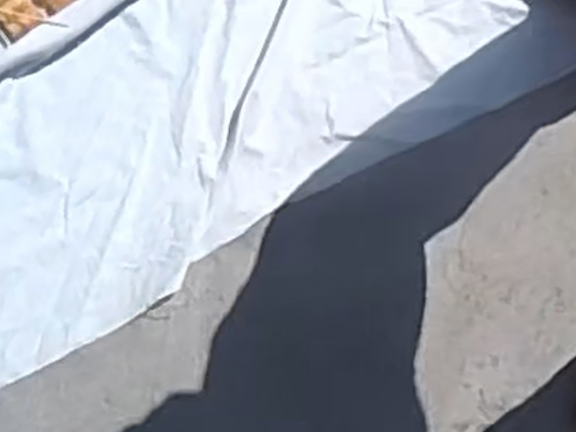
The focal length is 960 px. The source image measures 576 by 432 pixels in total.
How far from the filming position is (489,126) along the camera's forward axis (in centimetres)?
102.9

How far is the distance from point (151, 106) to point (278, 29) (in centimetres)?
15.8

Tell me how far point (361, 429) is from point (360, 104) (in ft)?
1.071

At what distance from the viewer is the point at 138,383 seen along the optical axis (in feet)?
3.080

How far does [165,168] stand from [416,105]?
0.881ft

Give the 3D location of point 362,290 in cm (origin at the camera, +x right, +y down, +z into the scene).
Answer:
(7.2, 7.3, 97.4)

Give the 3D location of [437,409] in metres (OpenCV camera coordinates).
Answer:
(0.143, 0.186, 0.968)

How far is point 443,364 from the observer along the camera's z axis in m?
0.977

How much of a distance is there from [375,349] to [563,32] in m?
0.392

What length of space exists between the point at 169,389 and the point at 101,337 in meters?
0.084

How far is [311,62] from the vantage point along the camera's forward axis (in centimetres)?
100.9

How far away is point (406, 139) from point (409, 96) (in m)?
0.047

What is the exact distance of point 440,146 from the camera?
1014mm

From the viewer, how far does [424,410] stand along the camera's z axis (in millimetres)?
965

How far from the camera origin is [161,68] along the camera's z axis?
984 millimetres

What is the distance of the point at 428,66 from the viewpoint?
3.365 ft

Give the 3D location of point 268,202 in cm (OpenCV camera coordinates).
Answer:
(-2.0, -1.4, 97.2)

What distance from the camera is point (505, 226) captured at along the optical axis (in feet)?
3.313
